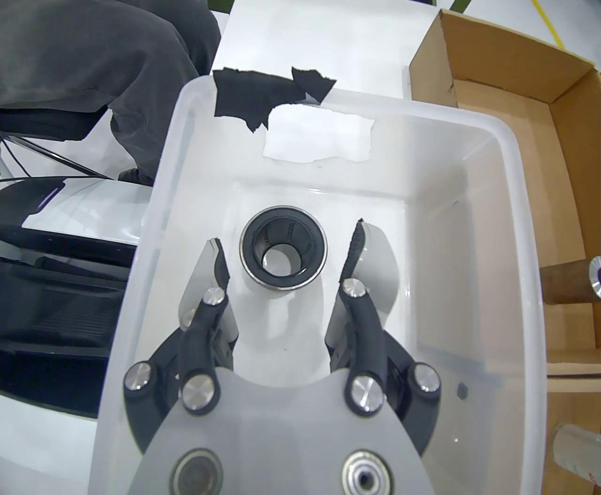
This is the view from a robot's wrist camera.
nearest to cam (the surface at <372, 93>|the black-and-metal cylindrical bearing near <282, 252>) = the black-and-metal cylindrical bearing near <282, 252>
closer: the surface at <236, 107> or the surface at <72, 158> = the surface at <236, 107>
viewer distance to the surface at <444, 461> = 13.0 cm
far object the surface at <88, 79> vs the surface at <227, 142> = the surface at <88, 79>
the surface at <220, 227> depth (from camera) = 20.3 cm
